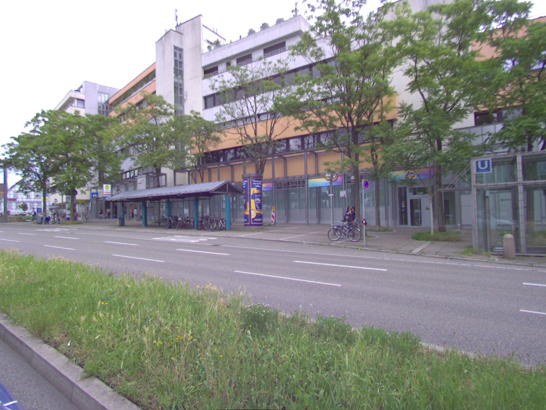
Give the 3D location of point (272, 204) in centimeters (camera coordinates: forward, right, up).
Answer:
(3154, -4, 4)

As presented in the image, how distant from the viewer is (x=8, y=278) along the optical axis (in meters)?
5.70

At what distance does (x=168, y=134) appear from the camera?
3381cm

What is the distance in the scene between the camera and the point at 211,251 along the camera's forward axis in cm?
1467

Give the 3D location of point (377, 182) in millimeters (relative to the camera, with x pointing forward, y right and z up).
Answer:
(24315, 7290, 1492)

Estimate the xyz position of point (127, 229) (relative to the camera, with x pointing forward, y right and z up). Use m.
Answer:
(29.71, -13.02, -2.14)

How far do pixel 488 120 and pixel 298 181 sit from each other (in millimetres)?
17180

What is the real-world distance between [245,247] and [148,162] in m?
18.2

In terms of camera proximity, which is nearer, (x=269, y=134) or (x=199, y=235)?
(x=199, y=235)

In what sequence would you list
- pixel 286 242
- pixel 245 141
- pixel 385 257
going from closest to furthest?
pixel 385 257 < pixel 286 242 < pixel 245 141

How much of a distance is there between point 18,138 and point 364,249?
4075 centimetres

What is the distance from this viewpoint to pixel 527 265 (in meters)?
10.9

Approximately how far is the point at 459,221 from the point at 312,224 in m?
11.5

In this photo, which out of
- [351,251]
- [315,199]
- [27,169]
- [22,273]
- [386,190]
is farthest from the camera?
[27,169]

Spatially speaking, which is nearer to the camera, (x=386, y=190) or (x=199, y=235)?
(x=199, y=235)

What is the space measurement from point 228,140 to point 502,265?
1207 inches

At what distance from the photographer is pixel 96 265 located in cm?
960

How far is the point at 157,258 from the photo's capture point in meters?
11.8

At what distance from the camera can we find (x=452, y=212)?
93.5 ft

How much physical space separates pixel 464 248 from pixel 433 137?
8.36 meters

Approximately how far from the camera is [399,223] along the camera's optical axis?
28.3 meters

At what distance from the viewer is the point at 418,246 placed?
15.7 meters
